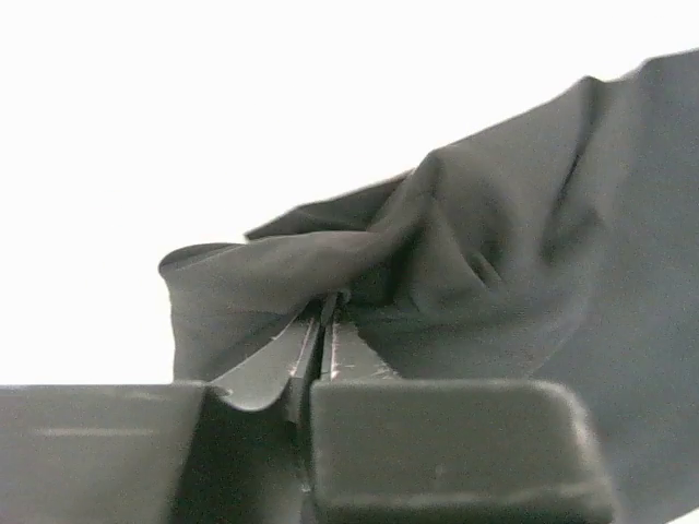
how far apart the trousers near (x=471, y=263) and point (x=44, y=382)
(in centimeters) Around 22.1 centimeters, point to point.
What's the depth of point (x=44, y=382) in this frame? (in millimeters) 221 millimeters from the camera.
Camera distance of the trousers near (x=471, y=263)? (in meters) Depth: 0.166 meters.
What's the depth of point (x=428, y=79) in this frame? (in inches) Estimated at 7.3 inches.
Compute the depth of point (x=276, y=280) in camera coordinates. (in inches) Estimated at 5.5 inches.
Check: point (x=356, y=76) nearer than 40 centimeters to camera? Yes.
